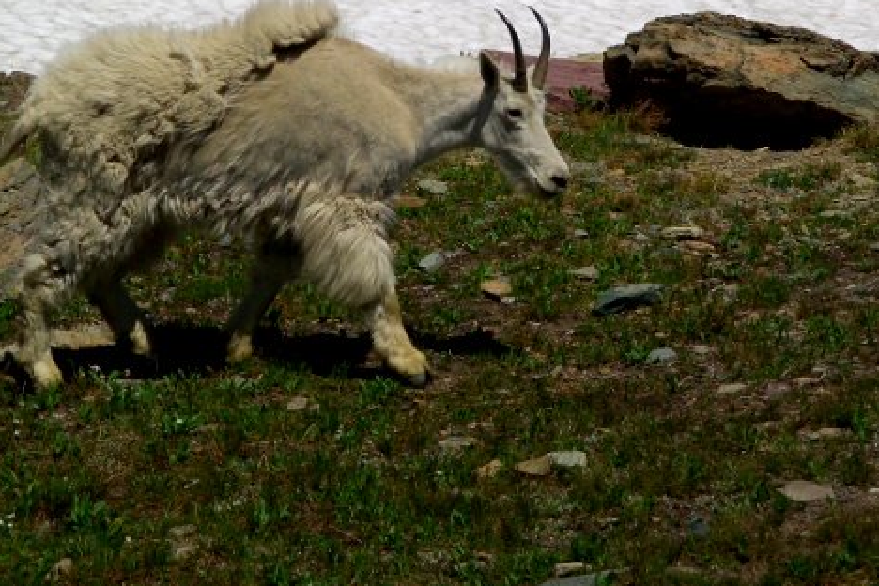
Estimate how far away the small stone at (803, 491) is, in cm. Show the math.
Edge pixels: (779, 492), (834, 492)
Physical size ≈ 28.7 cm
Size in the image = 834 − 779 = 55 px
Focal length ≈ 1700 px
Depth = focal length × physical size ÷ size in the image = 1700 × 28.7 ÷ 55 = 887.1 cm
